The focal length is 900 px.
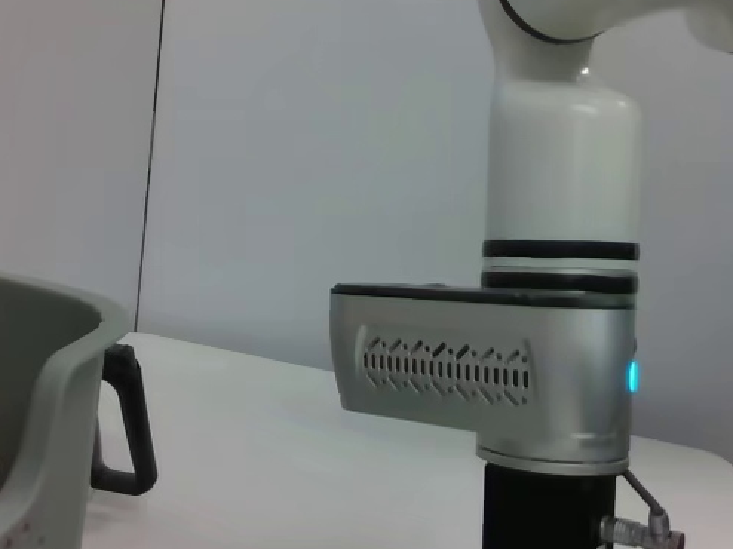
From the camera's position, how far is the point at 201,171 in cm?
89.5

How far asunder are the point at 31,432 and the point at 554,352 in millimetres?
186

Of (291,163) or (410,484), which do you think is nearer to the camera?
(410,484)

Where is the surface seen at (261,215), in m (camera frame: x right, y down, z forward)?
(-0.104, -0.059, 0.898)

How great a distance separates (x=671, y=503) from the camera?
706 millimetres

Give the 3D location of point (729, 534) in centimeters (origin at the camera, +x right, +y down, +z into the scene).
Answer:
(26.3, 19.0, 67.1)

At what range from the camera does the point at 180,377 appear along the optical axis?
805 millimetres

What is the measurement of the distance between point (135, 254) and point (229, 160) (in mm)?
136

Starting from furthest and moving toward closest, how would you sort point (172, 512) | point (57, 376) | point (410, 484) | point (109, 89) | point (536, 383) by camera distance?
1. point (109, 89)
2. point (410, 484)
3. point (172, 512)
4. point (536, 383)
5. point (57, 376)

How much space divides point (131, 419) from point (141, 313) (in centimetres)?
40.7

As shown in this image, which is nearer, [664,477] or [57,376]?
[57,376]

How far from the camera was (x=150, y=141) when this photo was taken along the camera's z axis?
895 millimetres

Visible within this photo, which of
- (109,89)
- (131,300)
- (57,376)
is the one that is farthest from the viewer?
(131,300)

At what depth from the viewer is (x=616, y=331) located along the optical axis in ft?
1.130

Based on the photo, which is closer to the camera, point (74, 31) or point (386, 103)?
point (74, 31)

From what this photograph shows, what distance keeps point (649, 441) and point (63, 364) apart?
0.679 meters

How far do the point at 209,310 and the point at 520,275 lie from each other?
607 mm

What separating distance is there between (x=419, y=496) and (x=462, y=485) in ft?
0.143

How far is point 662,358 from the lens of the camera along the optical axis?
876 mm

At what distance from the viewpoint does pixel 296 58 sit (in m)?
0.862

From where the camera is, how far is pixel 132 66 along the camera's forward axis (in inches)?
32.80

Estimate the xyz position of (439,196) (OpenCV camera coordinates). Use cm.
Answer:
(7.1, -7.5, 87.7)

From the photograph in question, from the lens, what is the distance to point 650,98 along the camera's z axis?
2.734 ft
